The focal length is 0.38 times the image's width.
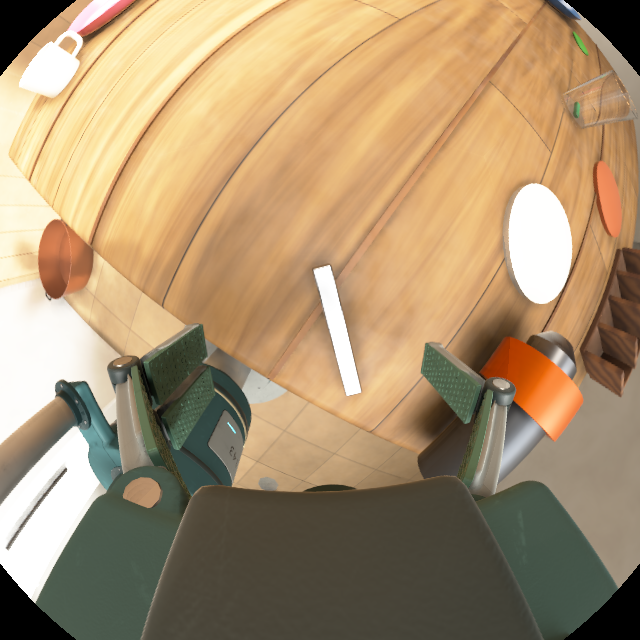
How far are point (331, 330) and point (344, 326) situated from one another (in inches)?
0.44

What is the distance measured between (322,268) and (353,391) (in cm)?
11.4

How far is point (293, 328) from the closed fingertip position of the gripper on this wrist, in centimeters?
5.1

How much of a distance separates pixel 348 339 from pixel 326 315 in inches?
1.10

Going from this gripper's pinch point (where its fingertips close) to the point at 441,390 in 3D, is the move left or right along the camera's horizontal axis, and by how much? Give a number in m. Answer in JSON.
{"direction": "right", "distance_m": 0.084}

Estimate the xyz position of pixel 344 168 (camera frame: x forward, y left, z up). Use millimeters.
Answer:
(176, -21, 128)

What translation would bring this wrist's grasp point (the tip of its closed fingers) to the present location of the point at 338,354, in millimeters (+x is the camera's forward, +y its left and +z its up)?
(31, -18, 1)

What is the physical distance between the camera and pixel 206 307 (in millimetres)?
205

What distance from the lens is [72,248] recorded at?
70.7cm

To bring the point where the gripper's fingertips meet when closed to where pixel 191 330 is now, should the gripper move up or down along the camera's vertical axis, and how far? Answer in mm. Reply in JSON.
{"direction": "up", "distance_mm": 23}

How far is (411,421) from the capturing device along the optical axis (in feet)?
0.815

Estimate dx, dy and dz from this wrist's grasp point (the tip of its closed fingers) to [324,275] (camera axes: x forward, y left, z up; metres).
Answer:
(0.012, -0.006, 0.065)

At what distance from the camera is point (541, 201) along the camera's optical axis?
17.0 centimetres

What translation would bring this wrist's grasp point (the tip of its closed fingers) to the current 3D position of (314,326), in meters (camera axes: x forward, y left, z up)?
(0.040, 0.002, 0.025)

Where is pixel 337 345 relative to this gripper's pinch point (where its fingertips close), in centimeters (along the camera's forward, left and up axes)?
(2.9, -1.7, 0.9)

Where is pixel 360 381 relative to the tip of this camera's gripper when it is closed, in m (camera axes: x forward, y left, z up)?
(0.057, -0.042, -0.030)

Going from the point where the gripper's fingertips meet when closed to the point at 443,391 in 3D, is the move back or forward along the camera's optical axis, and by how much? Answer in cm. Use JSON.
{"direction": "back", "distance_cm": 3.1}

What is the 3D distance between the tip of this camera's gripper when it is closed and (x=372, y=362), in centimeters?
7.5

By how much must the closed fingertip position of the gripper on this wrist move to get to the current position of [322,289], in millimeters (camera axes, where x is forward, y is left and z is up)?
(15, -5, 54)

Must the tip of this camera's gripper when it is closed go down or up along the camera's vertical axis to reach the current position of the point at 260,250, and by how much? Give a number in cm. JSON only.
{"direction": "up", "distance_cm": 8.9}
